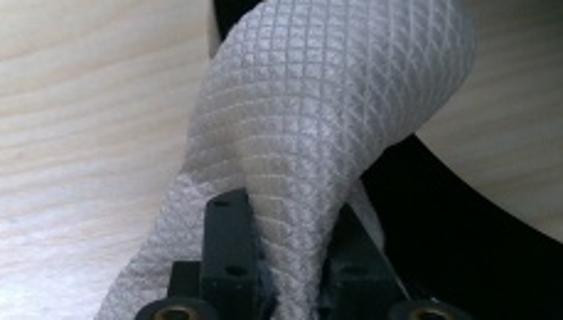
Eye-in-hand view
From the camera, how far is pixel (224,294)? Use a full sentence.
Looking through the camera, pixel (224,294) is about 7.4 cm away.
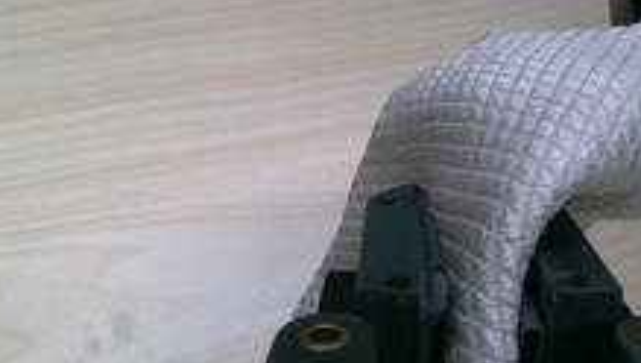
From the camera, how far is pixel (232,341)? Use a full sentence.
Looking through the camera, pixel (232,341) is about 17.7 cm away.
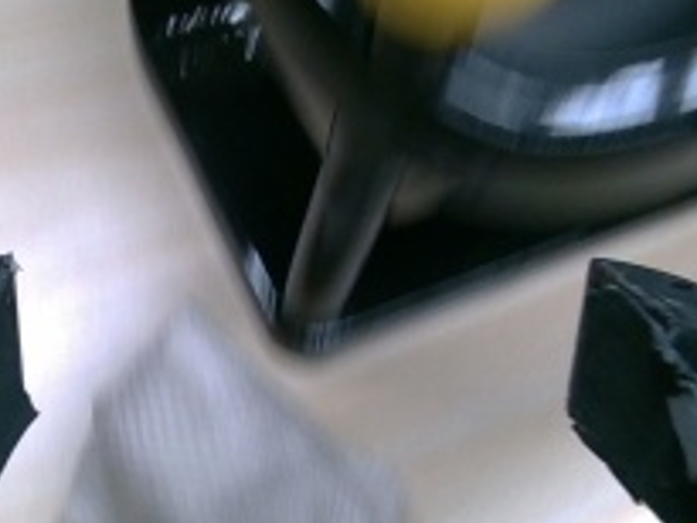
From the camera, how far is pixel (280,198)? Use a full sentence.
Looking through the camera, pixel (280,198) is about 22.0 cm away.
